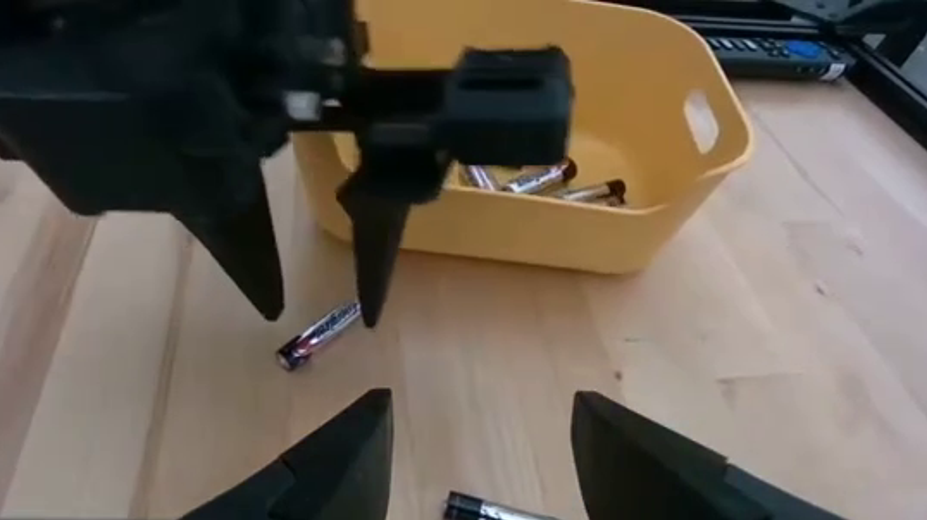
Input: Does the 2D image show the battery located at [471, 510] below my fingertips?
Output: Yes
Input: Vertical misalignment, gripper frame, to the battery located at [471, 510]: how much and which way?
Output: Down by 7.8 cm
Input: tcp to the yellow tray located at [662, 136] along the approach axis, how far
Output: ~21.5 cm
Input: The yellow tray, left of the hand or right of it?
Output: Right
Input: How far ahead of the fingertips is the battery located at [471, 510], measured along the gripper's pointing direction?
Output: ~6.3 cm
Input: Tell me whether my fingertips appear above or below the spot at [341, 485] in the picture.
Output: Above
